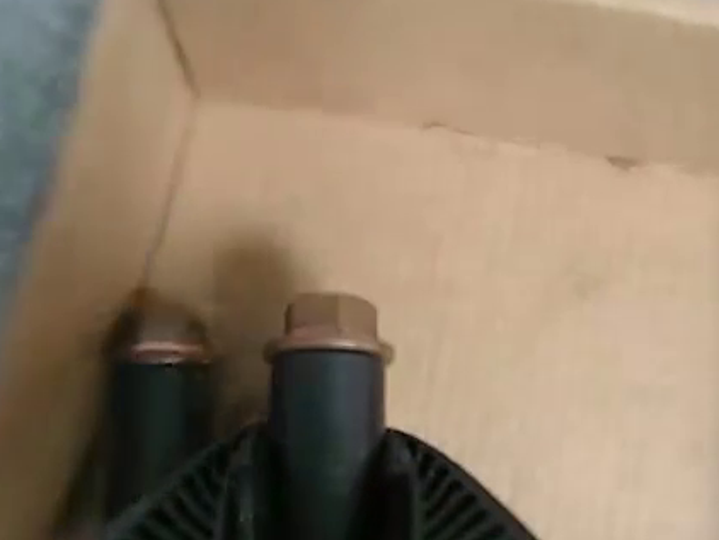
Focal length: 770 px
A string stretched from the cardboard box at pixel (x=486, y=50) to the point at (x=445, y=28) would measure 0.9 centimetres.
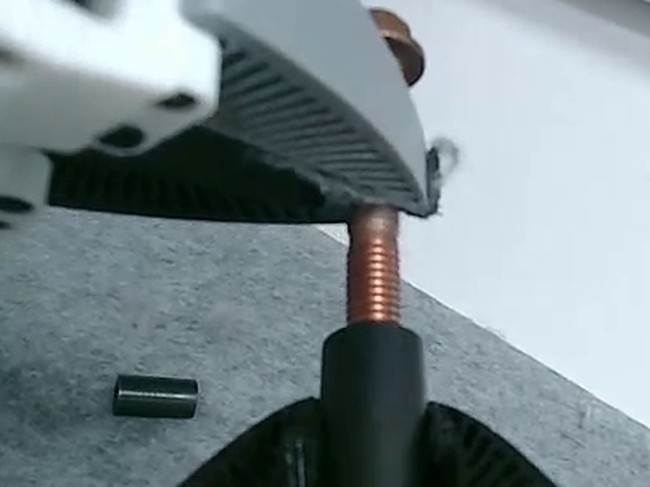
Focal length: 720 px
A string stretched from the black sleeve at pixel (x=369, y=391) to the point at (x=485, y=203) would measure 39.6 centimetres.
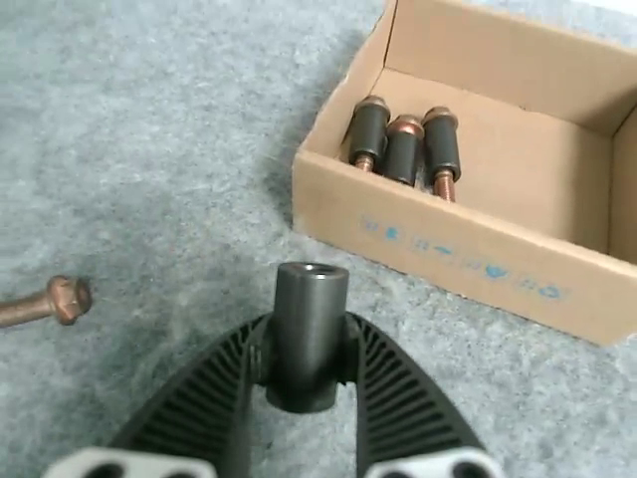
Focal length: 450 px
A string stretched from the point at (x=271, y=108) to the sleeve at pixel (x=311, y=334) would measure 18.2 centimetres.
